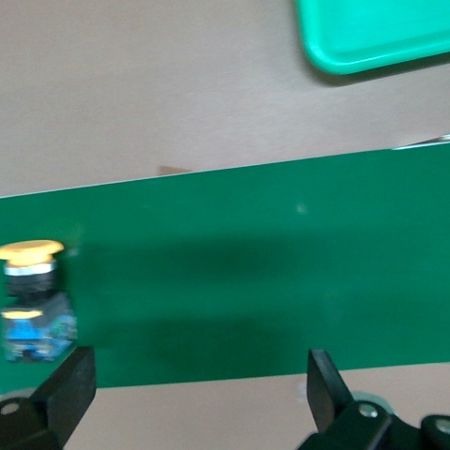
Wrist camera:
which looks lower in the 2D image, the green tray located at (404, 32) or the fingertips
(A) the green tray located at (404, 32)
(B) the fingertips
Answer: B
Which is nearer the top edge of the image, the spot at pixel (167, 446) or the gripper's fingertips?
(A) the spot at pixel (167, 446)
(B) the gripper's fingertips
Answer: B
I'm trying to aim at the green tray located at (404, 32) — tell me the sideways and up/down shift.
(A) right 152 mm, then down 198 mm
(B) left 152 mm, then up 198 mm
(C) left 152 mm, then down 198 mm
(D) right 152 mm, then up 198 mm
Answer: D
